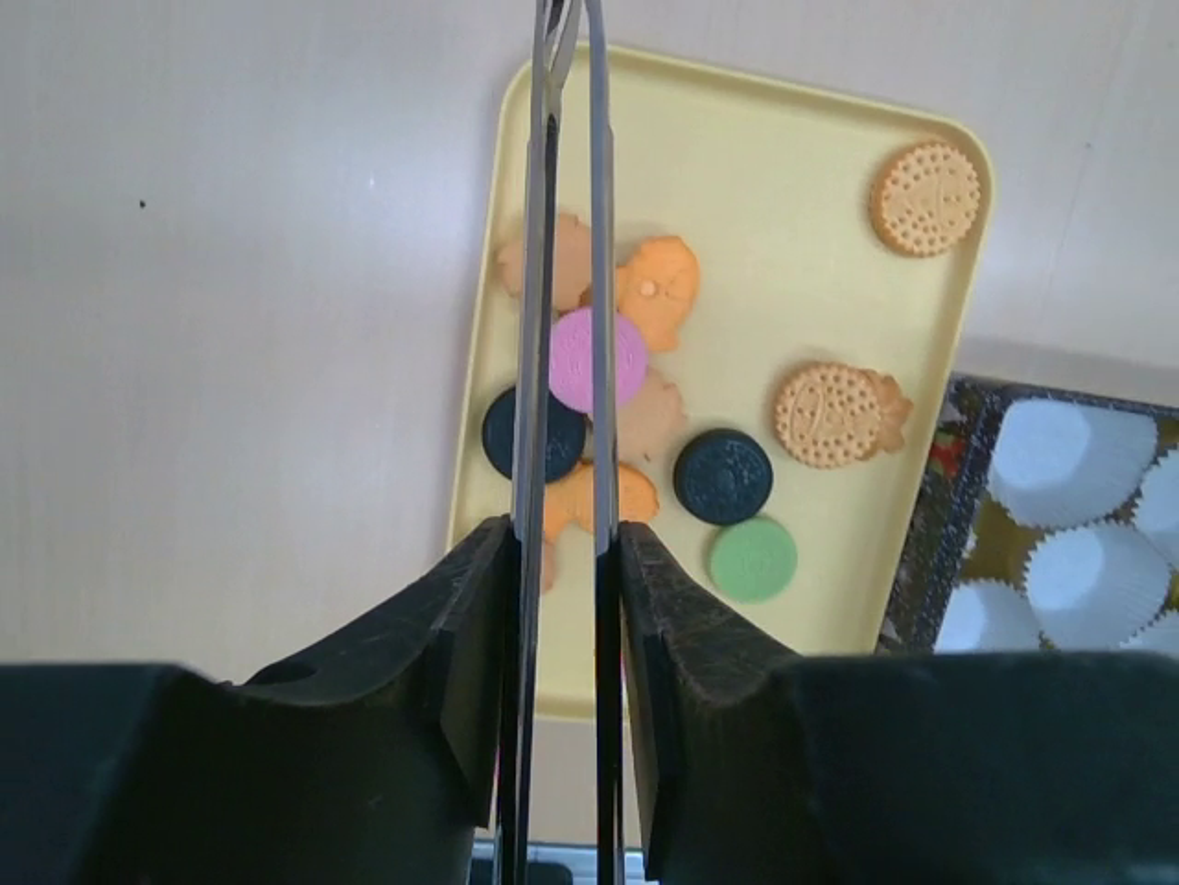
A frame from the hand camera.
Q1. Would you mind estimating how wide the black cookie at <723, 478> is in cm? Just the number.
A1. 5

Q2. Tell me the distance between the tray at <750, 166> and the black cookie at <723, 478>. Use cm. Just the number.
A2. 14

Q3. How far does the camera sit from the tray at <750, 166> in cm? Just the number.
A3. 31

